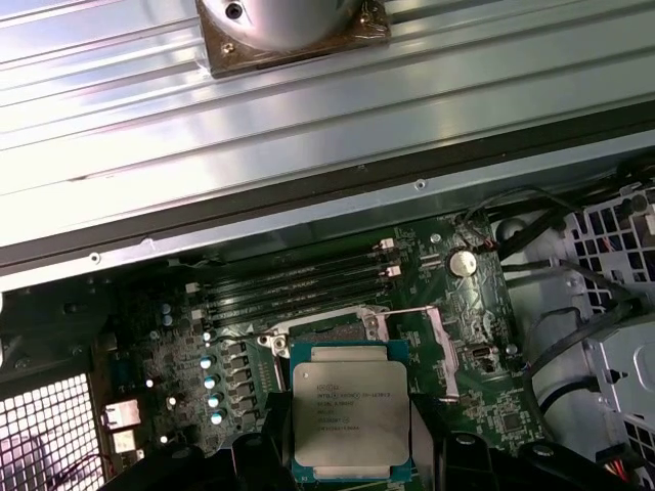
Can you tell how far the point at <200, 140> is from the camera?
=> approx. 33.5 centimeters
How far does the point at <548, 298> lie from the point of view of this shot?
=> approx. 32.1 centimeters
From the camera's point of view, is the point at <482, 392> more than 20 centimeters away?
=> yes
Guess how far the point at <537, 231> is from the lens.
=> approx. 31.9 centimeters
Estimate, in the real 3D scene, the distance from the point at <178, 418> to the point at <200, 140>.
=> approx. 22.1 centimeters
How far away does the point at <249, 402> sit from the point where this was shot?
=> approx. 29.8 centimeters
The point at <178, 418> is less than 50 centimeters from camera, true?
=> yes
